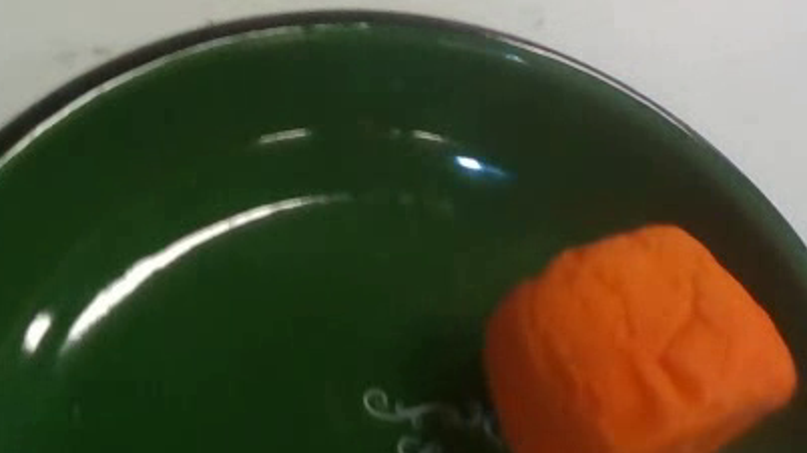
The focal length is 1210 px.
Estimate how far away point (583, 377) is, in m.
0.256
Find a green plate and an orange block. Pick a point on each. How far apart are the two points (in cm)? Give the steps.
Green plate: pixel (163, 439), depth ≈ 25.9 cm
Orange block: pixel (637, 365), depth ≈ 25.7 cm
Gap in the image plane ≈ 10.2 cm
Depth gap = 25.9 − 25.7 = 0.2 cm
Distance = √(gap in the image plane² + depth gap²) = √(10.2² + 0.2²) = 10.2 cm
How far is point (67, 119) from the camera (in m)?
0.254
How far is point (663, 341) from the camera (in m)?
0.260
